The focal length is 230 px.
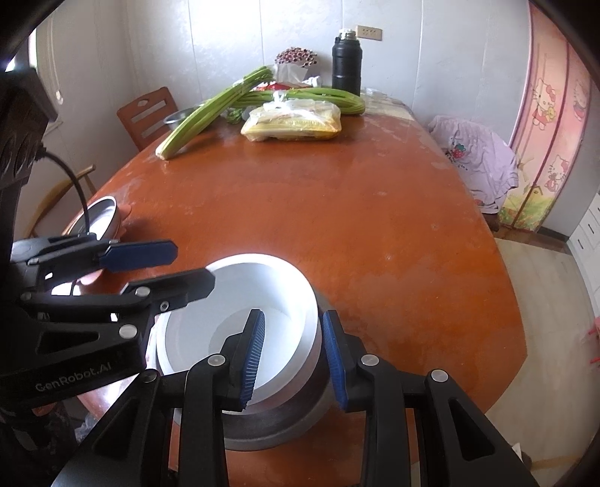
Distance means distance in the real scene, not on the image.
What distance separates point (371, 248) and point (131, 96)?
164.5cm

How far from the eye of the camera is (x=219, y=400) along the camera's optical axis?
0.064 meters

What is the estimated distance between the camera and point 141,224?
0.307m

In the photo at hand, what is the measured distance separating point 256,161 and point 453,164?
1.150 m

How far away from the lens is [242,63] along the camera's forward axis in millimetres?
868

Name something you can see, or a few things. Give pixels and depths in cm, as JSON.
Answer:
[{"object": "wooden chair", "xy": [146, 112], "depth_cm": 91.3}, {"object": "steel bowl", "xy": [285, 423], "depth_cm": 11.3}, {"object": "white bowl", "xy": [240, 300], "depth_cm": 16.1}]

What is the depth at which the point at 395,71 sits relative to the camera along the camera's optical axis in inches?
31.48

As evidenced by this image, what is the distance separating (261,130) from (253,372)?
0.465 meters

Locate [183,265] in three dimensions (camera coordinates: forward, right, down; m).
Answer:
(0.251, -0.133, 0.011)

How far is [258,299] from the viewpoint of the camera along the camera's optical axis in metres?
0.159

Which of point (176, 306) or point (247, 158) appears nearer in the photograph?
point (176, 306)

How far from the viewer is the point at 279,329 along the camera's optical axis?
144 mm

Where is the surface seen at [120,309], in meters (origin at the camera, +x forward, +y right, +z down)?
(0.070, -0.069, 0.021)

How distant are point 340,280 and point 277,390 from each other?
149 mm

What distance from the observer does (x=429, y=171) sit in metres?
0.379

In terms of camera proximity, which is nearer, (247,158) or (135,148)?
(247,158)

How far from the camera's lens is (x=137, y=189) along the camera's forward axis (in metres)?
0.380
